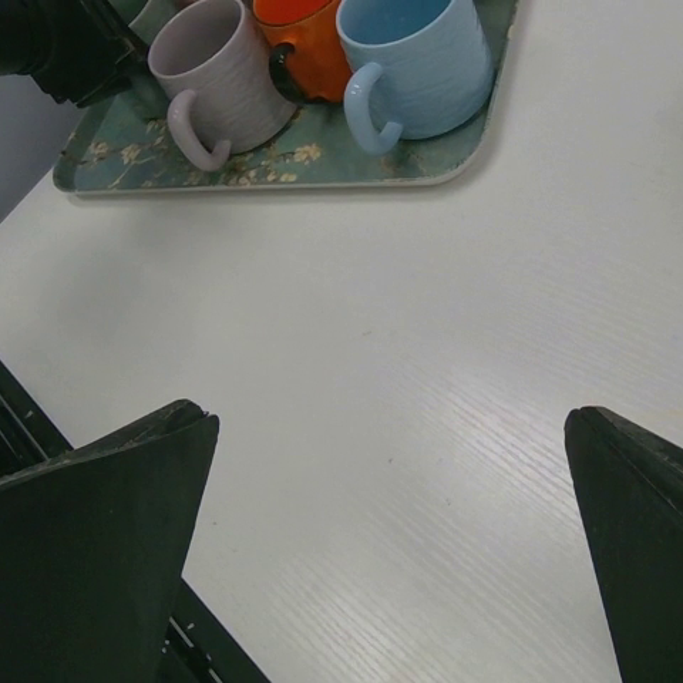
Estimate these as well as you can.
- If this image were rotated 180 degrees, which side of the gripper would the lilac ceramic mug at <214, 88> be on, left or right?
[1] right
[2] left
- 1
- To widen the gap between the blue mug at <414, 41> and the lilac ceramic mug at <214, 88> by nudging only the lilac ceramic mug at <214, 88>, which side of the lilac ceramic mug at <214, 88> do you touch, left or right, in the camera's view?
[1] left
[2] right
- 2
